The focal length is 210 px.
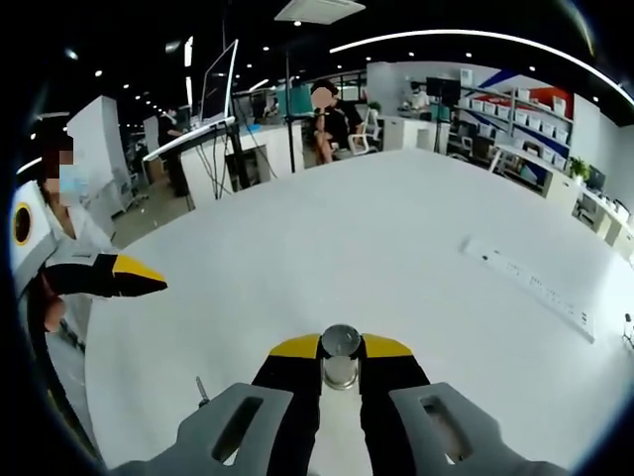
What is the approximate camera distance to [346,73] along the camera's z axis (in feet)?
13.879

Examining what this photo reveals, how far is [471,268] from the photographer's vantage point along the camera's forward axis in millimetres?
227

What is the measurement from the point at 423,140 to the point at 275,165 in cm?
259.5

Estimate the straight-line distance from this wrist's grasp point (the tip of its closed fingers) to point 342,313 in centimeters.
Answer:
6.8

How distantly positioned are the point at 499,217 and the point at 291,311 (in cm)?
42.6

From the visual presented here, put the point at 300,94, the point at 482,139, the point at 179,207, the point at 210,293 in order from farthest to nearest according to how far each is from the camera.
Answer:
1. the point at 482,139
2. the point at 179,207
3. the point at 300,94
4. the point at 210,293

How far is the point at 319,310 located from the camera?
0.196 metres

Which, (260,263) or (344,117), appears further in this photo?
(344,117)

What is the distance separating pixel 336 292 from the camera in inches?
8.46

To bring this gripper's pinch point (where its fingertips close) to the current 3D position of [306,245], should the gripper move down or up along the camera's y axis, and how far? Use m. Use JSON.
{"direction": "up", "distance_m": 0.058}

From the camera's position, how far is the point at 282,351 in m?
0.085

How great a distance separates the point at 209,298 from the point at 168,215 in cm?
271.4

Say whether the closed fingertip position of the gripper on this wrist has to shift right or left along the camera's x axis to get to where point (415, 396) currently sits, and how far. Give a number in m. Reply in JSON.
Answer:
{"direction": "right", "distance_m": 0.023}

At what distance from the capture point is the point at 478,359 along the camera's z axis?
5.24 inches

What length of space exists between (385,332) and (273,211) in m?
0.278

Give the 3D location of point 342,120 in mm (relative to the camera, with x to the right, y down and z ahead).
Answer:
(131, -1289, 1963)

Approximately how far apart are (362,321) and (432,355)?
0.241 ft

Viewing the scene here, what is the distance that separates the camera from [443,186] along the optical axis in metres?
0.442

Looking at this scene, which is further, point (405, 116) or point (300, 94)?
point (405, 116)

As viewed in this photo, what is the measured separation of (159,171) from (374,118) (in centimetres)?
429.7

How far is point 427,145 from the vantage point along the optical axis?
3.104 meters

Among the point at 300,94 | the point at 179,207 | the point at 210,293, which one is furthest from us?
the point at 179,207

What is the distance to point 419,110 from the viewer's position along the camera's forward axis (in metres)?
3.367

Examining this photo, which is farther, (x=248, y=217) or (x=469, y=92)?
(x=469, y=92)

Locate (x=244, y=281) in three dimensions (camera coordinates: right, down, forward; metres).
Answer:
(-0.101, 0.046, 0.230)

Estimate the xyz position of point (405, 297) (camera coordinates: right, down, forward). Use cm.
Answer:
(7.9, 5.7, 20.3)

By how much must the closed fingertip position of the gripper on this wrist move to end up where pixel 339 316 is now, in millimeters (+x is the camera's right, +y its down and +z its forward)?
(5, 9, 65)
